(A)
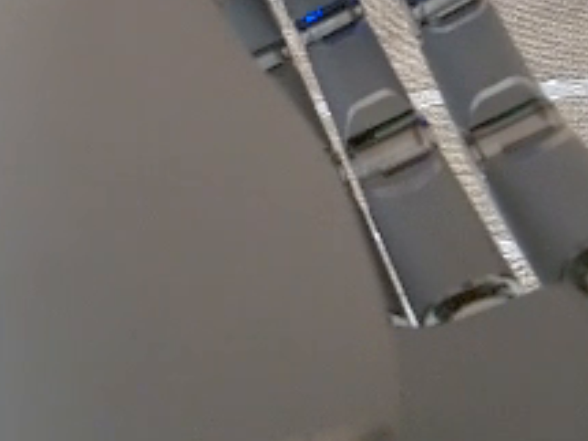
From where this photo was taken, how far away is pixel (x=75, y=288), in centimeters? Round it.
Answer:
4
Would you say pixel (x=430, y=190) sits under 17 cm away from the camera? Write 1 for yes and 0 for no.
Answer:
1
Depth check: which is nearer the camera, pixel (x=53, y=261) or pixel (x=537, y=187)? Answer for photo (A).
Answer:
pixel (x=53, y=261)
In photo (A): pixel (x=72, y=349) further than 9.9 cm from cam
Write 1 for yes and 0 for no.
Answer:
0
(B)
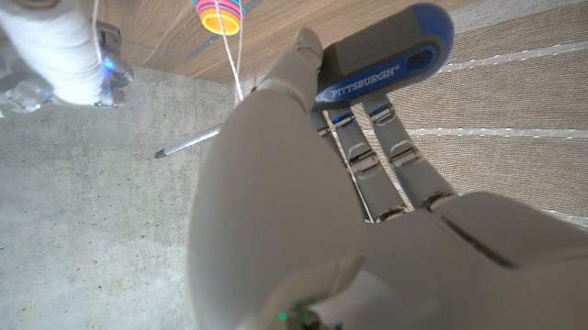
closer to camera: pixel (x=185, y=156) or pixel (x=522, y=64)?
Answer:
pixel (x=522, y=64)
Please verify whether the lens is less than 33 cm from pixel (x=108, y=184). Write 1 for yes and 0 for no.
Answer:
0
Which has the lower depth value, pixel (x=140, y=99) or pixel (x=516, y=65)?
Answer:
pixel (x=516, y=65)
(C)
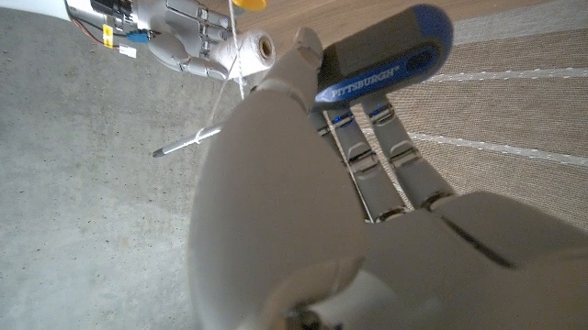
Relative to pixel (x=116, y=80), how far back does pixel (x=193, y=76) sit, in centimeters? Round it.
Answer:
13
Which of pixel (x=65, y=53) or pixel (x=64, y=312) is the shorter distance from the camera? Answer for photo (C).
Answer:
pixel (x=65, y=53)
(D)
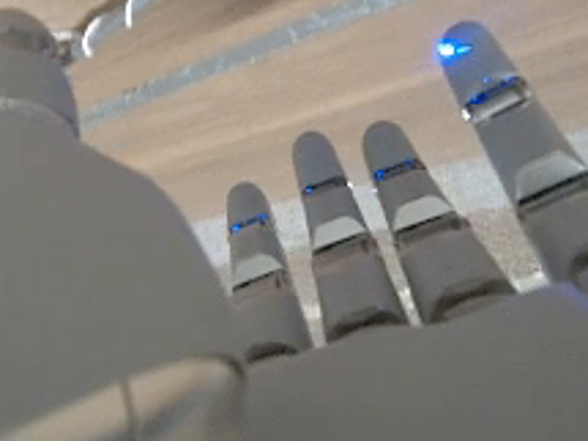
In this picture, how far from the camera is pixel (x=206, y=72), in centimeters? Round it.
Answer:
30
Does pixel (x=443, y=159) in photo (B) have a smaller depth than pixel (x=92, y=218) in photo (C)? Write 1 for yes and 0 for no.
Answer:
1
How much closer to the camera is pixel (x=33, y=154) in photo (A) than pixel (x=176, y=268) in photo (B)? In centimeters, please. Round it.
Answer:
80
